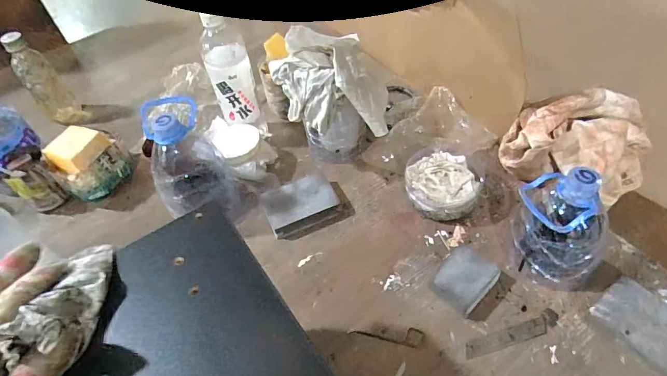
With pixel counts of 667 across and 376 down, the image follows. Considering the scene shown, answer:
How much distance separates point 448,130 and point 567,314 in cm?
31.8

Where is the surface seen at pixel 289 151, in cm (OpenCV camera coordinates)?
(-7.3, -6.0, 67.7)

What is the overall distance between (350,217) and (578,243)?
278mm

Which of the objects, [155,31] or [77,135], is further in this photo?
[155,31]

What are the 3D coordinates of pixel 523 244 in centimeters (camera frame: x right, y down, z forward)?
(22.0, 6.6, 47.5)

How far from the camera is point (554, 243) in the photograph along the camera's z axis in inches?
17.46

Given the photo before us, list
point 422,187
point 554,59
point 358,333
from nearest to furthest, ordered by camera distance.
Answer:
point 358,333 < point 422,187 < point 554,59

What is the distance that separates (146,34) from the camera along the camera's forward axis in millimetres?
1022

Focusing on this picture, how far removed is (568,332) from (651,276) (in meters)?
0.13

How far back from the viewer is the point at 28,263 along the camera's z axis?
29.9cm

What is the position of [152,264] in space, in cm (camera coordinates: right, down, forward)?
(-14.3, 6.0, 32.5)

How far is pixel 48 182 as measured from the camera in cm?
62.8

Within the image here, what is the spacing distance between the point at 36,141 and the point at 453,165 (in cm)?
66.3

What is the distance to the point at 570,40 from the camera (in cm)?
137.9

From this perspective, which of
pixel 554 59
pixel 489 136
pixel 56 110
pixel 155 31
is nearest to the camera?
pixel 489 136

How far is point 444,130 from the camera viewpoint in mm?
665

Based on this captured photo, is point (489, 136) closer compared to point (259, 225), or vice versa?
point (259, 225)

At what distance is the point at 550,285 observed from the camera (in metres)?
0.49

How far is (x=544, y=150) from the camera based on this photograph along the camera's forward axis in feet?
1.70

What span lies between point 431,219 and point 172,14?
88.7 cm

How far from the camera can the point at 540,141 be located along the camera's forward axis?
1.680 ft

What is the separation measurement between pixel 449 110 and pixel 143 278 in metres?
0.53

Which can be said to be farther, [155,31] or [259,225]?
[155,31]
